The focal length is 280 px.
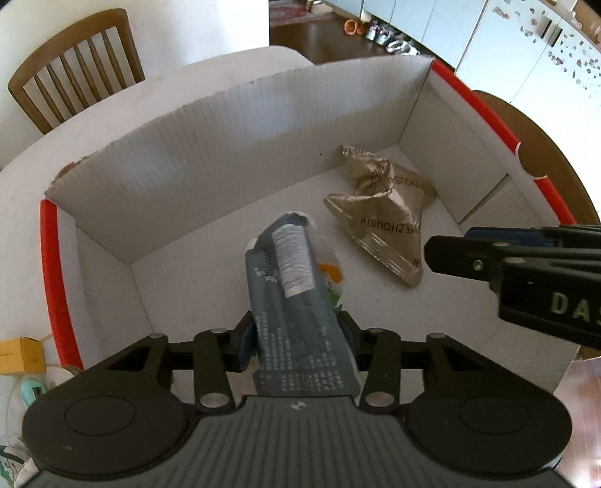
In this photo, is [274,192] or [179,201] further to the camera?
[274,192]

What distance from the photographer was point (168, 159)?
144 mm

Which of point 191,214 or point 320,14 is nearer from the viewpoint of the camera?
point 191,214

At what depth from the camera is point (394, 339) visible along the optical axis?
0.298 ft

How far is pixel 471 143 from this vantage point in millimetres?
173

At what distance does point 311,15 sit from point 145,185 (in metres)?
2.666

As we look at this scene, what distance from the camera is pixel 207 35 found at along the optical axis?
2.638 feet

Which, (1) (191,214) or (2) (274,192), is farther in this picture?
(2) (274,192)

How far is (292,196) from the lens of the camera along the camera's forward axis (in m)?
0.230

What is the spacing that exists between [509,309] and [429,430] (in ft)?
0.174

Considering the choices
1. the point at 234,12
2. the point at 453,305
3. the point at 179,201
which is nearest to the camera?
the point at 179,201

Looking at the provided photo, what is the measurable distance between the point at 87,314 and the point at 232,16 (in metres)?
1.151

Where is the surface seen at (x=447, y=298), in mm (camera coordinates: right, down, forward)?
(122, 40, 205)

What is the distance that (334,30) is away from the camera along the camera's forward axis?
1.771m

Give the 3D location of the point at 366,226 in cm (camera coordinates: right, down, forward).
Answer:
(4.8, -1.6, 19.4)

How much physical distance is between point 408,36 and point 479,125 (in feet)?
7.065

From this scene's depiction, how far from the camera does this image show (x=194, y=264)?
20.6 cm

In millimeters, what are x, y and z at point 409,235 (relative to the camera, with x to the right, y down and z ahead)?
(79, -10, 189)

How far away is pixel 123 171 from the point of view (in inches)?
5.12

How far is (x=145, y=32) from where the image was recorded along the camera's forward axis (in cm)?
65.4

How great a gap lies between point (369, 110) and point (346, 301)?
147 mm

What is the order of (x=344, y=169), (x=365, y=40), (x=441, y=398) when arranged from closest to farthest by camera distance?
(x=441, y=398) → (x=344, y=169) → (x=365, y=40)

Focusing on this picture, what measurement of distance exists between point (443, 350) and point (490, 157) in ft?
0.524
